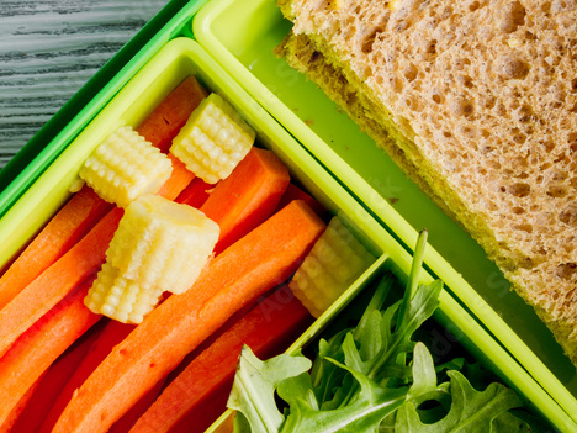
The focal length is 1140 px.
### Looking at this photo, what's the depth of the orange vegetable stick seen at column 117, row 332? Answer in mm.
252 mm

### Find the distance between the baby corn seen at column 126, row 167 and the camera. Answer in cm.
23.9 cm

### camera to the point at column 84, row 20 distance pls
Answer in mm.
280 mm

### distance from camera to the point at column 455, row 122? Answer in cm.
26.6 cm

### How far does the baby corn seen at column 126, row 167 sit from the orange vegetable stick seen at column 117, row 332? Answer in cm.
3.8 cm

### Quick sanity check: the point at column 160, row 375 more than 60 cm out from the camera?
nope

